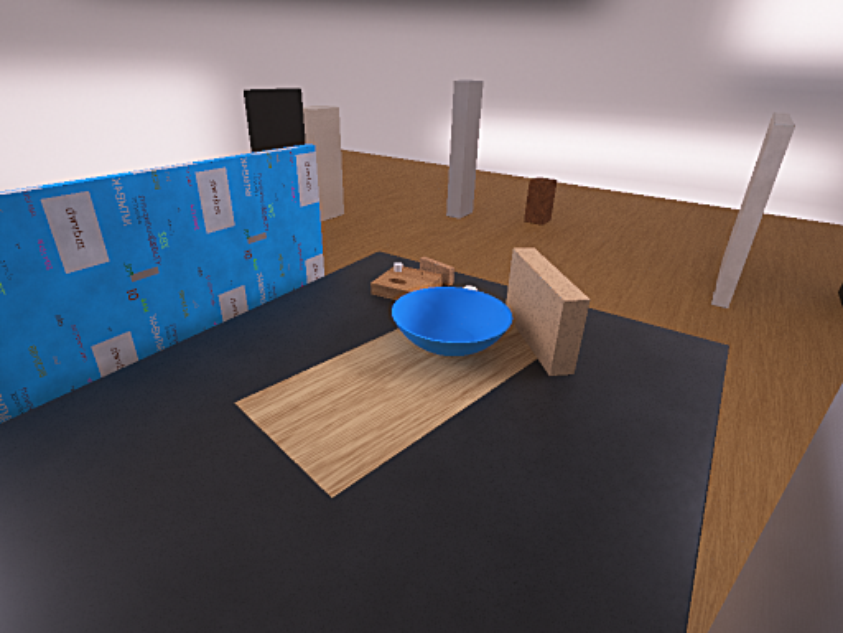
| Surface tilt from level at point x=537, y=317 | 90° |
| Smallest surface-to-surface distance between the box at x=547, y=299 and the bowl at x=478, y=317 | 2.7 centimeters |
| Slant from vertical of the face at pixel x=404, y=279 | 88° |
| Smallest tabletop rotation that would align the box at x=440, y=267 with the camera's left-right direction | 44° |
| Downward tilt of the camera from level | 28° |
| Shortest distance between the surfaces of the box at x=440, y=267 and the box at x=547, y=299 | 13.7 centimeters |
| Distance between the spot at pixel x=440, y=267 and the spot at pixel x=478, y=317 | 18.3 centimeters |
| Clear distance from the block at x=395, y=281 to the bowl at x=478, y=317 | 4.6 centimeters |
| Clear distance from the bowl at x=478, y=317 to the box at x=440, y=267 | 11.6 centimeters |
